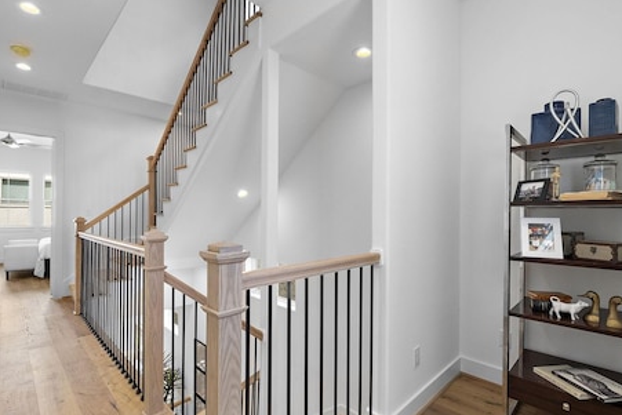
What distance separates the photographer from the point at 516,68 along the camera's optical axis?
7.31 feet

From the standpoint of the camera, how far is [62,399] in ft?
7.20

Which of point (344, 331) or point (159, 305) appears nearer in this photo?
point (159, 305)

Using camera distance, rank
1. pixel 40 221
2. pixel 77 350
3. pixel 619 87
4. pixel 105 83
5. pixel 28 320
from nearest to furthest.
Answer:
1. pixel 619 87
2. pixel 77 350
3. pixel 28 320
4. pixel 105 83
5. pixel 40 221

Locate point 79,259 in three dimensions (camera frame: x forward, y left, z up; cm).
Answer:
(392, 250, -57)

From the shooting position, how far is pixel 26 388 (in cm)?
234

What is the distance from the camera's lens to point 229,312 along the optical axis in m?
1.14

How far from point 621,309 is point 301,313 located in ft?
8.60

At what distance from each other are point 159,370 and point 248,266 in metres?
3.90

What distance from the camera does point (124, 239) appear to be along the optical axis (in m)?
5.08

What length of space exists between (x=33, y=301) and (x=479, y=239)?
5225 mm

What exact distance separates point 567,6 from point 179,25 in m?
4.28

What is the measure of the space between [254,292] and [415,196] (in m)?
2.64

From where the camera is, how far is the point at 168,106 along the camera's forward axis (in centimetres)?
553

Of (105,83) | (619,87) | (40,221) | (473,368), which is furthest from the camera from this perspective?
(40,221)

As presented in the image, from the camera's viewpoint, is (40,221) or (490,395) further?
(40,221)

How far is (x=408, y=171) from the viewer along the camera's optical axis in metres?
1.95

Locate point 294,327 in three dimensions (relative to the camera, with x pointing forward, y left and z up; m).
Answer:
(3.53, 0.16, -1.21)

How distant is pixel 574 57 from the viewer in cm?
200

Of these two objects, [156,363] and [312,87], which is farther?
[312,87]

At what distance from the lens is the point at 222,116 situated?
3.23 metres

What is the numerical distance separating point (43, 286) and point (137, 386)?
14.4ft

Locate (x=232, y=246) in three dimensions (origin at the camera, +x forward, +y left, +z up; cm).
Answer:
(115, 25, -13)
